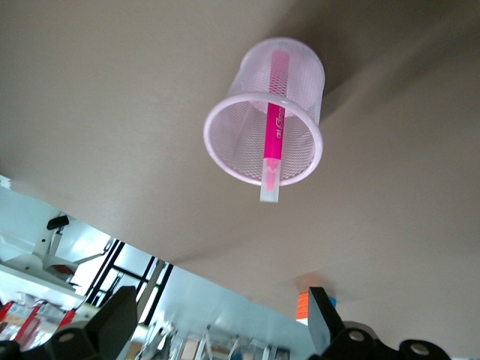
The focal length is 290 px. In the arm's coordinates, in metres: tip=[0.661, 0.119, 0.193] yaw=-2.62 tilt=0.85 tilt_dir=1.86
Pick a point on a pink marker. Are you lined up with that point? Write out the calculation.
Pink marker: pixel (279, 70)
Spot straight below the gripper: (268, 136)
Error right in the picture ≈ 0.001 m
Error up in the picture ≈ 0.049 m
Picture right, in the arm's axes = (cos(yaw), sin(yaw)) = (cos(-2.62), sin(-2.62)) = (-0.867, -0.498)
Picture up, in the arm's axes = (-sin(yaw), cos(yaw)) = (0.498, -0.867)
Move = error right × picture right + error up × picture up = 0.001 × (-0.867, -0.498) + 0.049 × (0.498, -0.867) = (0.024, -0.043) m
New position = tip + move = (0.661, 0.119) + (0.024, -0.043) = (0.685, 0.076) m
Length of the move = √(0.024² + (-0.043)²) = 0.049 m
Lined up (within 0.02 m)? 0.049 ≥ 0.02, so no
